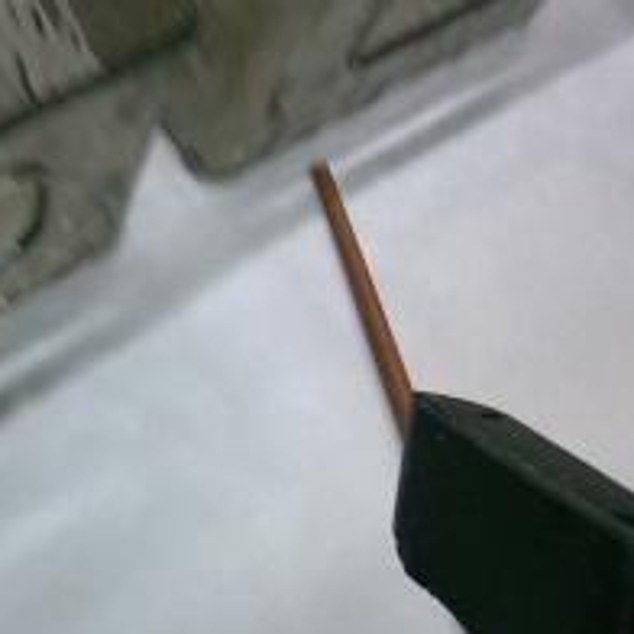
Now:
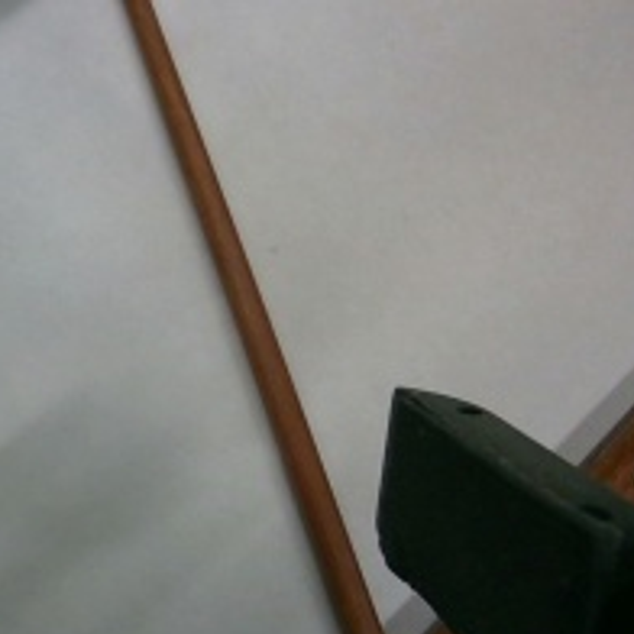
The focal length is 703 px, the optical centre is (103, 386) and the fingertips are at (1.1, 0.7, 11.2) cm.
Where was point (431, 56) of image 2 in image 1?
[558, 308]
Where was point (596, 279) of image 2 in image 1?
out of view
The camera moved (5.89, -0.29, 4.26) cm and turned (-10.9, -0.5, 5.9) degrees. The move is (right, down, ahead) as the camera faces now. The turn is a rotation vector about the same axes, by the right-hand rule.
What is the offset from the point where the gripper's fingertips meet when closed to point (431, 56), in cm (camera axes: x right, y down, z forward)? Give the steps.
In image 1: (558, 308)
Lens distortion: small
Without the rotation = (558, 308) rotated by (10.9, 0.5, -5.9) degrees = (571, 117)
Shift in x = 571 - 431 = 140 px
Pixels from centre = 571 - 103 = 468 px
Depth = (focal length * move right - pixels from centre * move ahead) / shift = (703 * 5.89 - 468 * 4.26) / 140 = (4140.67 - 1993.68) / 140 = 2146.99 / 140 = 15.3 cm
Right of the camera = (x - centre x) * depth / focal length = (431 - 103) * 15.3 / 703 = 7.1 cm
Down from the camera = (y - centre y) * depth / focal length = (56 - 386) * 15.3 / 703 = -7.2 cm
Offset = (right, down, depth) - fingertips = (7.1, -7.2, 15.3) - (1.1, 0.7, 11.2) = (6.0, -7.9, 4.1) cm
Between the fingers? no
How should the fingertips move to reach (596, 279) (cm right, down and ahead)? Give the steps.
In image 1: out of view, so can't triangulate
Depth by eye ≈ 15.0 cm
Right of the camera ≈ 10.7 cm
Down from the camera ≈ -2.3 cm
Offset = (right, down, depth) - fingertips = (10.7, -2.3, 15.0) - (1.1, 0.7, 11.2) = (9.6, -3.0, 3.8) cm
Between the fingers? no
